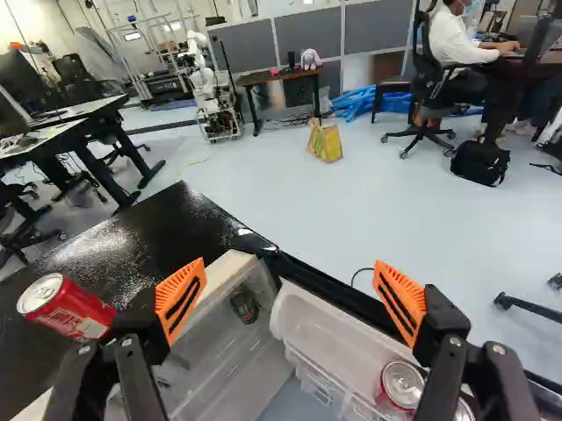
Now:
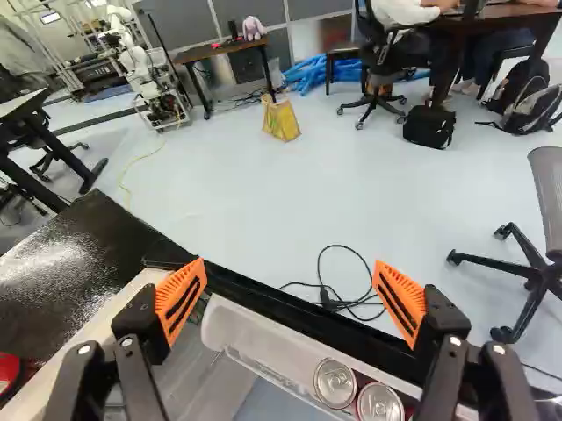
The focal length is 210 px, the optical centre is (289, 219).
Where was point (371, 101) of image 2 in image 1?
[418, 132]
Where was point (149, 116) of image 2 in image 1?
[206, 128]
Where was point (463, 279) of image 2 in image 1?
[514, 326]
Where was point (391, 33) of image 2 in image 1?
[447, 71]
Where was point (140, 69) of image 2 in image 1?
[206, 87]
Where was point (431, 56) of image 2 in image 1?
[486, 95]
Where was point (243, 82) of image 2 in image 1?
[293, 105]
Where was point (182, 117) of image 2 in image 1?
[234, 131]
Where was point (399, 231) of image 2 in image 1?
[441, 264]
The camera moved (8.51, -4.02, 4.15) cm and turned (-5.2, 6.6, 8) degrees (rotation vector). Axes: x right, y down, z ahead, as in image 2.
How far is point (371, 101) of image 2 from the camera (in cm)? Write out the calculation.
Same point in image 1: (418, 132)
Lens distortion: small
Without the rotation = (418, 132) rotated by (5.2, -6.6, -8) degrees = (378, 99)
Shift in x = 378 - 371 = 7 px, too small to triangulate
Depth by eye ≈ 206.6 cm
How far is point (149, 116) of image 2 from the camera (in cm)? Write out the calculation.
Same point in image 1: (206, 128)
Lens distortion: small
Without the rotation = (206, 128) rotated by (5.2, -6.6, -8) degrees = (157, 114)
Shift in x = 157 - 149 = 8 px, too small to triangulate
Depth by eye ≈ 256.8 cm
